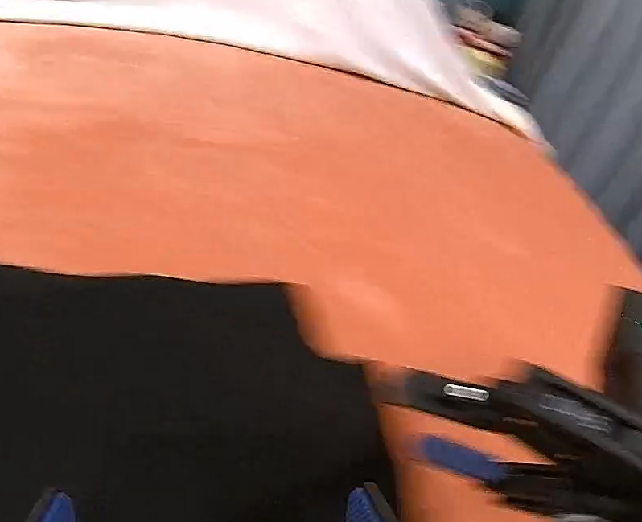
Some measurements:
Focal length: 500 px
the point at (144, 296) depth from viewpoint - 32.5cm
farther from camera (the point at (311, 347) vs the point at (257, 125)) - the point at (257, 125)
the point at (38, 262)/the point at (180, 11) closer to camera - the point at (38, 262)
